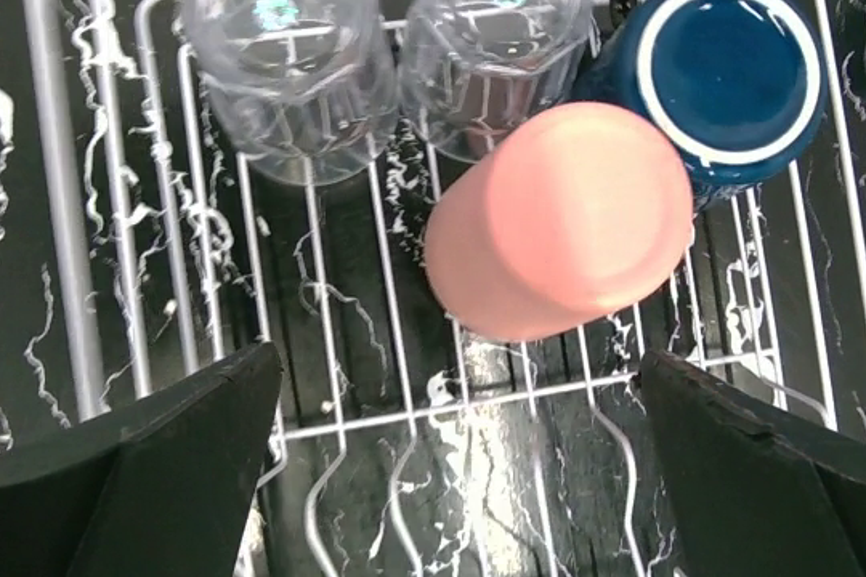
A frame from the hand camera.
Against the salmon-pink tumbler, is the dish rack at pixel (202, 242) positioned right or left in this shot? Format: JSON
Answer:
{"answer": "left"}
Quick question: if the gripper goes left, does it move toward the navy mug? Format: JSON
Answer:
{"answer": false}
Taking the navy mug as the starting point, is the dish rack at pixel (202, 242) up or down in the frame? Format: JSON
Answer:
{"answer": "down"}
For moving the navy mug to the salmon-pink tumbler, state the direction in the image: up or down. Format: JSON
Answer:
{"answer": "down"}
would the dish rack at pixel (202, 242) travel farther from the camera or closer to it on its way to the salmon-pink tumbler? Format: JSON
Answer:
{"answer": "closer"}
